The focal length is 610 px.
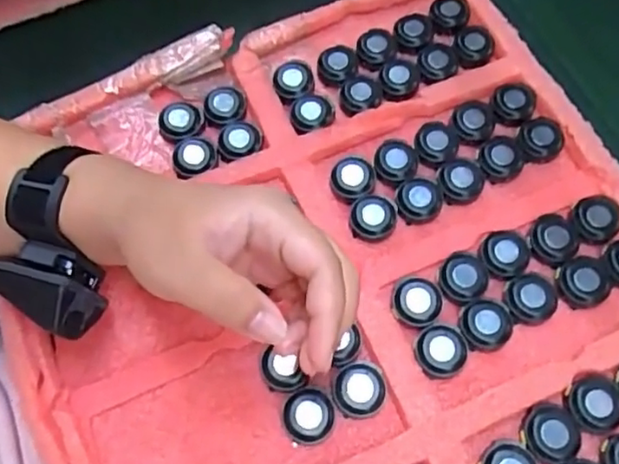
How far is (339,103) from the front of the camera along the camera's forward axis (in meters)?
0.43

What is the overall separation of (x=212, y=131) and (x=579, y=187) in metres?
0.25

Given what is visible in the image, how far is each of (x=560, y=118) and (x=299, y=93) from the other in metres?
0.18

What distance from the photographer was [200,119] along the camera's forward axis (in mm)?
424

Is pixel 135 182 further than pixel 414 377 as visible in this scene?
No

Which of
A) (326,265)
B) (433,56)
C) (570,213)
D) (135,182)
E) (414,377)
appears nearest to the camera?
(326,265)

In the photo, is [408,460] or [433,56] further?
[433,56]

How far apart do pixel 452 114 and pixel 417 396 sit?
19.6 cm

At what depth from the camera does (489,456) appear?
0.33m

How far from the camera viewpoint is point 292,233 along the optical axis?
0.26m

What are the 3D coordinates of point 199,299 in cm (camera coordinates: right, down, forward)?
(-4.4, 2.7, 24.5)

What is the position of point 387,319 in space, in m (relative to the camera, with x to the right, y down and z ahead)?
(0.045, 0.052, 0.362)

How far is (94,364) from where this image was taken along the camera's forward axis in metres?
0.36

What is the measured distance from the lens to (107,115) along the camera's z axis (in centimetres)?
42.3

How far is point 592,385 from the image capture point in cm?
34.1

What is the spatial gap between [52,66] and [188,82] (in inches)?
7.58

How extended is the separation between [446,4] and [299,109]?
0.14 meters

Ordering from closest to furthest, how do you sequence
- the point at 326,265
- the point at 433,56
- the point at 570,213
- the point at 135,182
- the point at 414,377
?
the point at 326,265
the point at 135,182
the point at 414,377
the point at 570,213
the point at 433,56

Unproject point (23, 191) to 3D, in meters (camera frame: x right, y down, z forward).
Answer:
(-0.148, -0.021, 0.314)

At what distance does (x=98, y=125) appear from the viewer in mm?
422

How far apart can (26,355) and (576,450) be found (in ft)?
1.01

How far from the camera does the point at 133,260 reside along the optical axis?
10.53 inches

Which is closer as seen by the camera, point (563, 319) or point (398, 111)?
point (563, 319)
